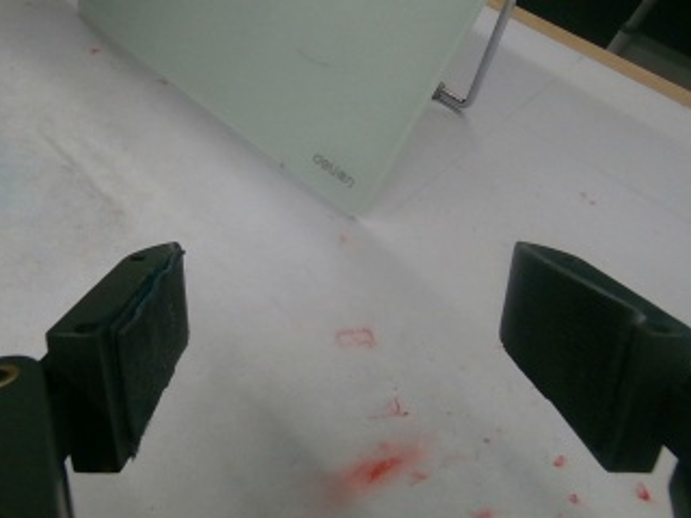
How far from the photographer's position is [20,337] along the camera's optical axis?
0.133 m

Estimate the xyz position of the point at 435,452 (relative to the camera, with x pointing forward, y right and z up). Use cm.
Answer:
(14.6, 2.7, -5.9)

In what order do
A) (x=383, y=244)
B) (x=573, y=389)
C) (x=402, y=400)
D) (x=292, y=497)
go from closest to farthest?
(x=573, y=389)
(x=292, y=497)
(x=402, y=400)
(x=383, y=244)

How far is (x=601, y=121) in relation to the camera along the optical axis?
1.045 feet

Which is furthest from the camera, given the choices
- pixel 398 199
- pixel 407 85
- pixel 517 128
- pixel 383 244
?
pixel 517 128

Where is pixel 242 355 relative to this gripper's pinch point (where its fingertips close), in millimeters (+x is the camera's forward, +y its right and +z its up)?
(36, -33, -22)

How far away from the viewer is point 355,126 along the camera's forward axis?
18.9 centimetres

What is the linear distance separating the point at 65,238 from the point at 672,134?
0.368 metres

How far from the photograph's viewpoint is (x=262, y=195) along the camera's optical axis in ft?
0.648

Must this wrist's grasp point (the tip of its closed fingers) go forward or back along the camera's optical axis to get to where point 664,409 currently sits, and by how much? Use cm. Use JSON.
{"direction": "back", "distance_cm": 3.6}

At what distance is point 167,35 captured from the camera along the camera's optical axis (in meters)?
0.225

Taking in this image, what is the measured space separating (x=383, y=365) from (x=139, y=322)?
0.102 m

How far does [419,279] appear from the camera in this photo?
18.9 cm

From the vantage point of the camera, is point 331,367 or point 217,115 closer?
point 331,367

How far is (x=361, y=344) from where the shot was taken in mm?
163

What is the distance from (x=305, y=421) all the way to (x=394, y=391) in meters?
0.032

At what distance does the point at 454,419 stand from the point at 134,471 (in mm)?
97

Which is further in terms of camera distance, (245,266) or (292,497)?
(245,266)

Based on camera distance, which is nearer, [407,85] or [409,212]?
[407,85]

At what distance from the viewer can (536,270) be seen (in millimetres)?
99

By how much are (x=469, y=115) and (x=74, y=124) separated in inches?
8.36

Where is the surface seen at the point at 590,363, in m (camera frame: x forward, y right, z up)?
(0.084, 0.042, -0.018)

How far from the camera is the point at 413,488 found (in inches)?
5.38

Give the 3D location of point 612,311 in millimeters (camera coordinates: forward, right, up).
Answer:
(80, 43, -9)

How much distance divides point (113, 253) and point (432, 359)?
0.119 metres

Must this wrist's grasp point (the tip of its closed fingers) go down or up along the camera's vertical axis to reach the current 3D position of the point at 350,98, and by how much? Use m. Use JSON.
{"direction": "up", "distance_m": 0.072}

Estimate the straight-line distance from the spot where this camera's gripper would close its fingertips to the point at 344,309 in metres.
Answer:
0.059
